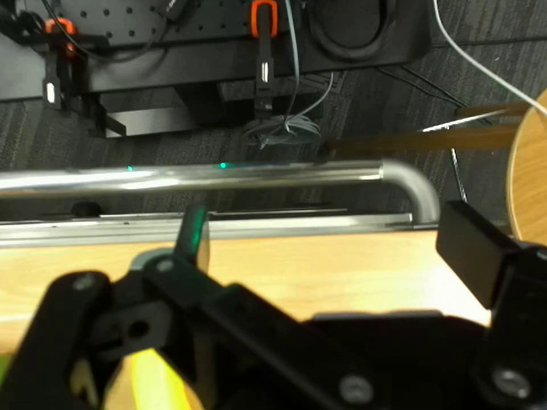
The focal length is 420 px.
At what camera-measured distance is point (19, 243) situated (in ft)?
1.14

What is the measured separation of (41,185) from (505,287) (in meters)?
0.37

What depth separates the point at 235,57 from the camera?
0.48 m

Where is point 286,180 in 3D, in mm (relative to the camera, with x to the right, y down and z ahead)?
(11, -21, 362)

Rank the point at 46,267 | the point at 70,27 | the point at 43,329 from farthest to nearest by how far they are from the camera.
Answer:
the point at 70,27, the point at 46,267, the point at 43,329

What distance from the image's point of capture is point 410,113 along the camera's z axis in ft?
4.13

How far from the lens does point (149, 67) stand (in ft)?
1.55

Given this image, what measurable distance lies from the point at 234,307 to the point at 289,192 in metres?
1.10

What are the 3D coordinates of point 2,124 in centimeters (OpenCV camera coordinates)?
(-75.7, -22.5, 115.7)

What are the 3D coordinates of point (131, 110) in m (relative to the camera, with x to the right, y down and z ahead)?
(-0.397, -0.266, 1.167)

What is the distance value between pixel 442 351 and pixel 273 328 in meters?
0.03

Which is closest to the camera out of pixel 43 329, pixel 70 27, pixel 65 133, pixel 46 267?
pixel 43 329

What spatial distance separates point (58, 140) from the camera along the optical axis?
1.16 m

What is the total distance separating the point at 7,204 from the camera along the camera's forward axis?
3.773 feet

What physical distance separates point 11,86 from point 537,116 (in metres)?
0.57

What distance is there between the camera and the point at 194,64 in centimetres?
47.6

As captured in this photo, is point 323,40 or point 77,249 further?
point 323,40

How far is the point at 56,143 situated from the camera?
3.815 feet

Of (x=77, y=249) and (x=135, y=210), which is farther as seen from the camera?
(x=135, y=210)

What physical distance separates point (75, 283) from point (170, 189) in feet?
0.89

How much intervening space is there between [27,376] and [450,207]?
13.5 cm

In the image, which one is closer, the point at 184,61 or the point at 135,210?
the point at 184,61

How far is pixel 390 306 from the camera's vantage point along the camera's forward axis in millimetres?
349
